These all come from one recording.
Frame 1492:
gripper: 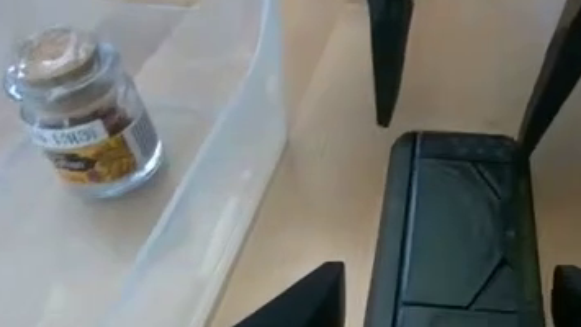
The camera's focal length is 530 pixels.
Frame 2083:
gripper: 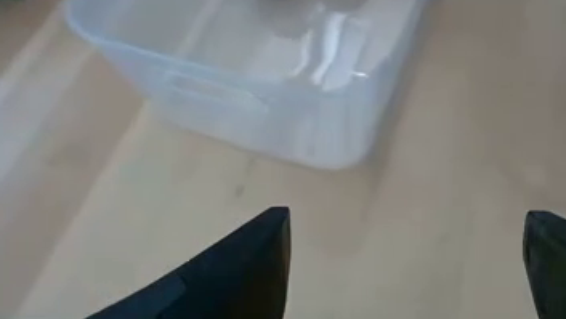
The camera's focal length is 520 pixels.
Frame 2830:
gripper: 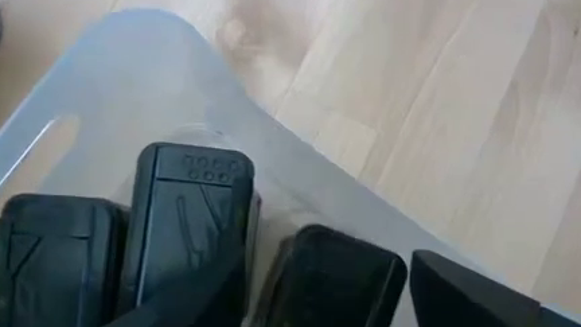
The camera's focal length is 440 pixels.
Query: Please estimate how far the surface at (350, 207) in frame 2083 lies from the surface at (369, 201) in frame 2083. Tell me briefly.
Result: approx 0.010 meters
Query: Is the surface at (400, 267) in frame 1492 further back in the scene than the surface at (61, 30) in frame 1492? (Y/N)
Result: N
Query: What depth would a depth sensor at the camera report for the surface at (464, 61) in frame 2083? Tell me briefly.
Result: The surface at (464, 61) in frame 2083 sits about 0.279 meters away.
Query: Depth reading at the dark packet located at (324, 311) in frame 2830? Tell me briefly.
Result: It's about 0.099 meters away.
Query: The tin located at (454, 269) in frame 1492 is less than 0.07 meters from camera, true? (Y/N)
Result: N
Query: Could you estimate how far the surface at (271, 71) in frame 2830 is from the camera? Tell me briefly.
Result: Close to 0.214 meters.
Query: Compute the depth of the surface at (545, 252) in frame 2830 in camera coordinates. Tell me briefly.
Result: 0.210 meters from the camera.
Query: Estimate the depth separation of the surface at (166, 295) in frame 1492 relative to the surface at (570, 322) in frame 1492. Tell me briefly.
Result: Around 0.115 meters deeper.
